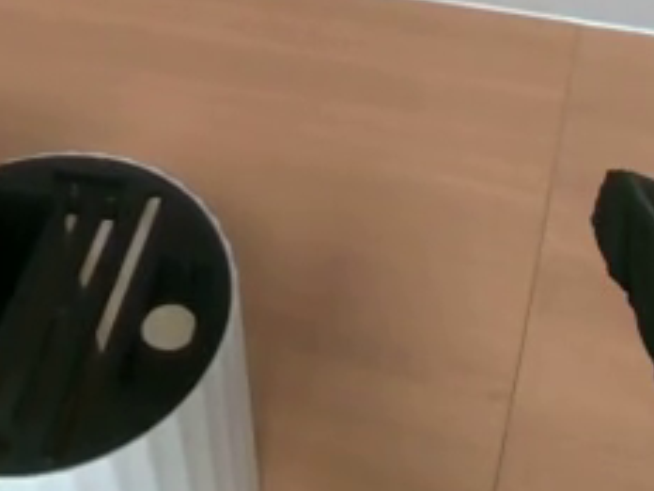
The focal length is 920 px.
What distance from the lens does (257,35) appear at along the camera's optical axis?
0.77 metres

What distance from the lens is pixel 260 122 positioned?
72.1 centimetres

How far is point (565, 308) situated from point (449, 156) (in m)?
0.15

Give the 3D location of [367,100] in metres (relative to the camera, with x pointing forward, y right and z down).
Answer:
(0.732, 0.028, -0.113)

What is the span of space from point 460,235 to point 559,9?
237 mm

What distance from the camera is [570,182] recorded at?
681 mm

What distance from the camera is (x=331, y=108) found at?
726 millimetres

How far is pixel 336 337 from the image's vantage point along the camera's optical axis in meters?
0.58

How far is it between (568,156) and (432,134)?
96 millimetres

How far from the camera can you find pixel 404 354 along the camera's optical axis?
0.58 metres

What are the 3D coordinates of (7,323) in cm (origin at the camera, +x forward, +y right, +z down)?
(33.1, -11.9, 2.9)

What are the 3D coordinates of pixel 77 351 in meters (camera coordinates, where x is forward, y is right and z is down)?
(0.327, -0.091, 0.039)

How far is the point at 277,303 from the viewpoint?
60.0 centimetres

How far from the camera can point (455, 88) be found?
73.3 cm

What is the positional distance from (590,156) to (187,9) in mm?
352

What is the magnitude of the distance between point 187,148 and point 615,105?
1.058 ft

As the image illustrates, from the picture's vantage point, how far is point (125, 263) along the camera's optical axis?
35.1 centimetres

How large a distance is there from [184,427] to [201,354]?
27 millimetres
